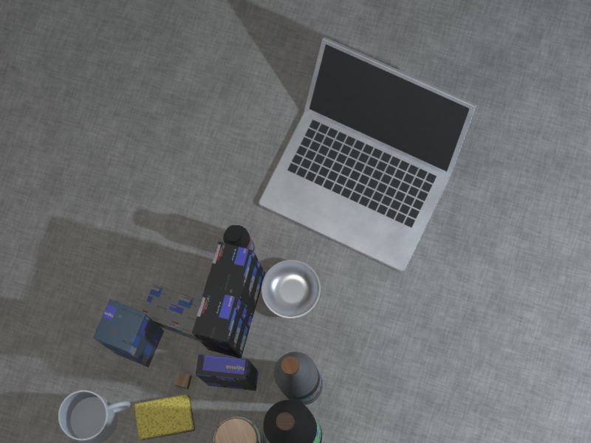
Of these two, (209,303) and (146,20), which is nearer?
(209,303)

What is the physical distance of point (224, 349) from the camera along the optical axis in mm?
2950

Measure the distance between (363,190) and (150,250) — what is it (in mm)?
424

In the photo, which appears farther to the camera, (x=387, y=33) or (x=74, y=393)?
(x=387, y=33)

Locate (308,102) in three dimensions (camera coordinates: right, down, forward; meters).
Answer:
(0.025, -0.229, 3.097)

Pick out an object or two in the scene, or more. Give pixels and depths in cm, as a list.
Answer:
- box (227,372): 285.2 cm

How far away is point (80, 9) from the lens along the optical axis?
3.208 metres

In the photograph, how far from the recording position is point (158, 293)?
300.5 cm

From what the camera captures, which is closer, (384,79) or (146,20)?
(384,79)

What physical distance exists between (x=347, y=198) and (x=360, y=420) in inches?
16.55

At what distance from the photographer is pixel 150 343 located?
117.40 inches

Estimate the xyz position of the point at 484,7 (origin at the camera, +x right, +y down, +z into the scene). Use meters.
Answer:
(0.369, -0.418, 3.146)

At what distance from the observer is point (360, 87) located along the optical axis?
301.5 centimetres

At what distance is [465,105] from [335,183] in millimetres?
309

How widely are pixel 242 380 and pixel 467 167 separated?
2.008 ft

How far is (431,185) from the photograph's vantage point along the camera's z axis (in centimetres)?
306.6

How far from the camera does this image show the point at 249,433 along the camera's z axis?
286.3 cm

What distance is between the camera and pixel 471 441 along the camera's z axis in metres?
2.972
